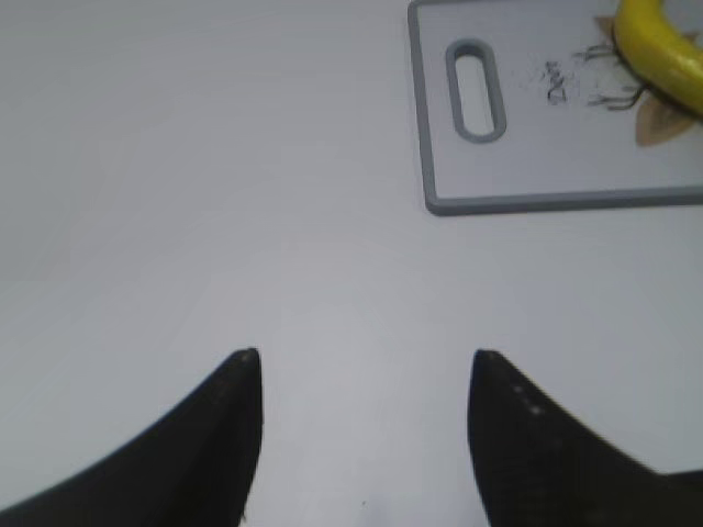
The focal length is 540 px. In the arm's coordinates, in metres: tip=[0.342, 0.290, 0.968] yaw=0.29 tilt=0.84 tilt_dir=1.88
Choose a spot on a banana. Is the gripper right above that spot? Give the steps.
Banana: pixel (657, 52)
Spot straight below the gripper: (367, 480)
Offset right in the image ≈ 0.217 m
Offset up in the image ≈ 0.291 m
Image right, in the arm's axes = (cos(yaw), sin(yaw)) = (cos(0.29), sin(0.29)) = (0.958, 0.286)
Image up, in the arm's axes = (-sin(yaw), cos(yaw)) = (-0.286, 0.958)
Move = offset right × image right + offset up × image up = 0.217 × (0.958, 0.286) + 0.291 × (-0.286, 0.958) = (0.125, 0.341) m
New position = tip + move = (0.342, 0.290) + (0.125, 0.341) = (0.467, 0.631) m
Distance to move = √(0.125² + 0.341²) = 0.363 m
Lined up (within 0.02 m)? 0.363 ≥ 0.02, so no
